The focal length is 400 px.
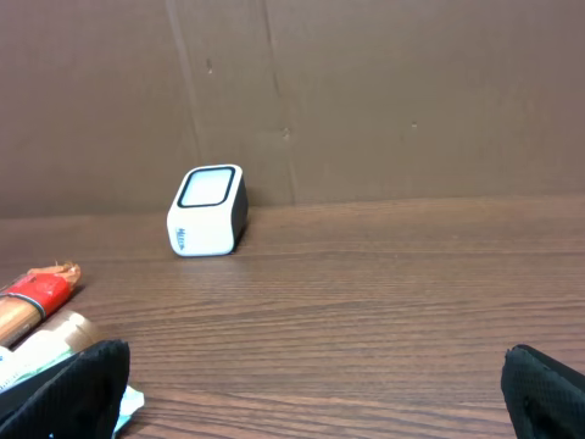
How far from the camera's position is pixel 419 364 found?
323mm

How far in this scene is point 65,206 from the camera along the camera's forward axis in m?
0.782

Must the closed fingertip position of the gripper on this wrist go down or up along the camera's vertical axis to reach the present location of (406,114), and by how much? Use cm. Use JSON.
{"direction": "up", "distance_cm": 18.8}

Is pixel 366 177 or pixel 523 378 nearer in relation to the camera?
pixel 523 378

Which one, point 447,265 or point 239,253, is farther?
point 239,253

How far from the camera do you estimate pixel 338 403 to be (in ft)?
0.990

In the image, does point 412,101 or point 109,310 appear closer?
point 109,310

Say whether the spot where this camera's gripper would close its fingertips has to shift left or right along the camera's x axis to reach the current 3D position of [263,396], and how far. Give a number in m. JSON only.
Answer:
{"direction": "left", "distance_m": 0.028}

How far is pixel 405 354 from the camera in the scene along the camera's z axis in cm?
33.5

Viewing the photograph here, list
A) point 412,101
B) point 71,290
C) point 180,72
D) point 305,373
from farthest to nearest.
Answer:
1. point 180,72
2. point 412,101
3. point 71,290
4. point 305,373

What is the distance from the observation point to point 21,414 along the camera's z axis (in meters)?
0.066

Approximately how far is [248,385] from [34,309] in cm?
27.5

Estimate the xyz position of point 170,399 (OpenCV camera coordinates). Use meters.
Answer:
(-0.100, 0.148, 0.331)

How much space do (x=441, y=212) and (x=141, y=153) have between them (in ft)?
1.648

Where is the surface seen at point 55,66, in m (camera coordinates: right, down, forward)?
(-0.383, -0.248, 0.658)

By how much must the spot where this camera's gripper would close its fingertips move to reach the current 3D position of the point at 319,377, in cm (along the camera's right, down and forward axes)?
(1.8, 9.7, 23.3)

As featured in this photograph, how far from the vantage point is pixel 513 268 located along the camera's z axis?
1.367ft

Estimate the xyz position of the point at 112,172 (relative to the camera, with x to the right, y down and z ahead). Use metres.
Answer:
(-0.319, -0.084, 0.722)

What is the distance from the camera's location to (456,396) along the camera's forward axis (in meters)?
0.289

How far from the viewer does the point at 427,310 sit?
38.0cm

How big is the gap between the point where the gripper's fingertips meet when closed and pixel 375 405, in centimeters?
23.3

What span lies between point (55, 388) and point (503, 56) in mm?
594

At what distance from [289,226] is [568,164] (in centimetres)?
41.5

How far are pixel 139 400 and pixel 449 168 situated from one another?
49.9cm

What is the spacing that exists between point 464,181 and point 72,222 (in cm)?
68.0

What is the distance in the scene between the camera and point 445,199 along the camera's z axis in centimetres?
60.2

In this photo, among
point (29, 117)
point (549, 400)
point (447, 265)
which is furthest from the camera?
point (29, 117)
